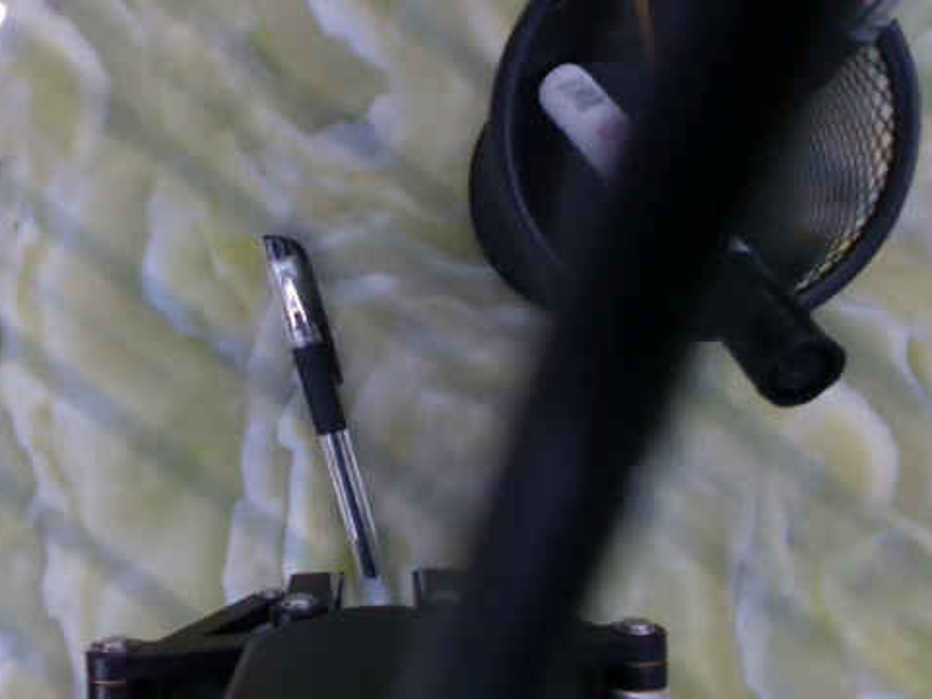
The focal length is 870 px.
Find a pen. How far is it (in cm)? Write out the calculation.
Position in the image: (290, 270)
Edge pixels: (280, 237), (379, 576)
Span in pixels = √((379 − 280)² + (576 − 237)²) = 353 px
Physical span ≈ 11.4 cm
Depth = focal length × physical span / span in pixels = 870 × 11.4 / 353 = 28.1 cm
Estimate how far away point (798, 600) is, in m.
0.287
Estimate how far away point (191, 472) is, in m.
0.285
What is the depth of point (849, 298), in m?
0.282
